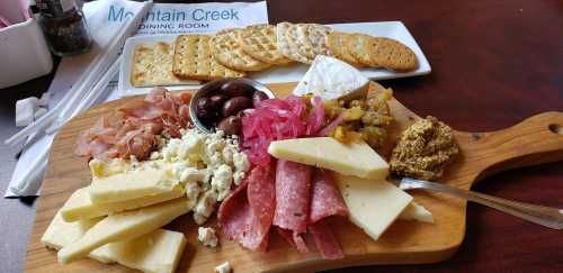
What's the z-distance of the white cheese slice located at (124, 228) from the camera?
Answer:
42.9 cm
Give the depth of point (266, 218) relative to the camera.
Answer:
44.7 cm
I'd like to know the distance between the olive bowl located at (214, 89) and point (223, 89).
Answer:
1.3 cm
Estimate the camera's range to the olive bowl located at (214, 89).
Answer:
53.5 cm
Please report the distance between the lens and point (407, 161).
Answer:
48.8 cm
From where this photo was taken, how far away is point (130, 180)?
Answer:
44.6 cm
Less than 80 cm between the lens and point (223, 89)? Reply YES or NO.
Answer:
YES
